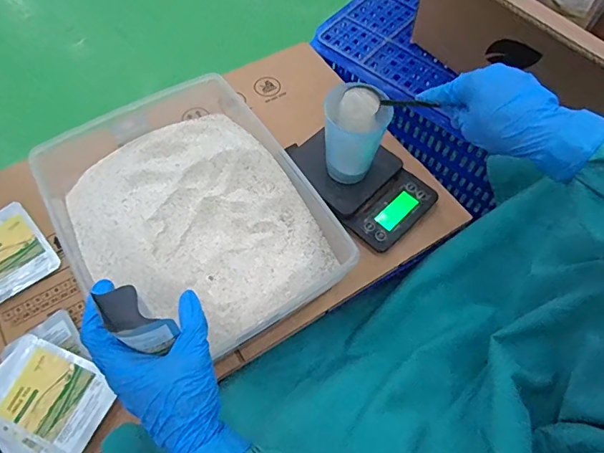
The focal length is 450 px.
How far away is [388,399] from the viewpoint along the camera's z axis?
484 mm

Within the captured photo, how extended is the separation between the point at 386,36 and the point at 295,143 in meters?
0.319

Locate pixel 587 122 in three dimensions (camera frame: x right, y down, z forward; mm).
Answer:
(241, -87, 376)

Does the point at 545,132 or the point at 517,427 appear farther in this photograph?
the point at 517,427

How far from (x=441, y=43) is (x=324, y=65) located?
205 millimetres

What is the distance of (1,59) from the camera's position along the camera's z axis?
5.145ft

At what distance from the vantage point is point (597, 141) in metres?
0.362

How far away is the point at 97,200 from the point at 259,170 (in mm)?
217

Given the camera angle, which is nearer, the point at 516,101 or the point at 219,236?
the point at 516,101

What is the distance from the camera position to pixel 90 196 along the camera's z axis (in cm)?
60.3

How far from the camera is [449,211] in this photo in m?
0.621

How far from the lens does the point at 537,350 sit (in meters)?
0.457

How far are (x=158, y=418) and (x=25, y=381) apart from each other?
0.244 metres

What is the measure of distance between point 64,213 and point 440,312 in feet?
1.682

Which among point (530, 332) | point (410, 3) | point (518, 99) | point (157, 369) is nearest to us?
point (157, 369)

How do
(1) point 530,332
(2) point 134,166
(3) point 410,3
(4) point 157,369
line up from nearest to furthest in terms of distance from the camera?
(4) point 157,369 < (1) point 530,332 < (2) point 134,166 < (3) point 410,3

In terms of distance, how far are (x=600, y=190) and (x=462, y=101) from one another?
0.472 feet

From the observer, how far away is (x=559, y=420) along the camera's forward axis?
0.444 meters

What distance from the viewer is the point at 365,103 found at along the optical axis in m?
0.527

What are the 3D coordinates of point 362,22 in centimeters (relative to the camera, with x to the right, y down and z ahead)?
(11.6, -39.1, 85.7)

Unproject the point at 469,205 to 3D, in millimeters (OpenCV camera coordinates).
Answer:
(318, -40, 848)

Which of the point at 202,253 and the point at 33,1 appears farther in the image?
the point at 33,1

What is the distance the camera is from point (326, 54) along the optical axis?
80.5cm
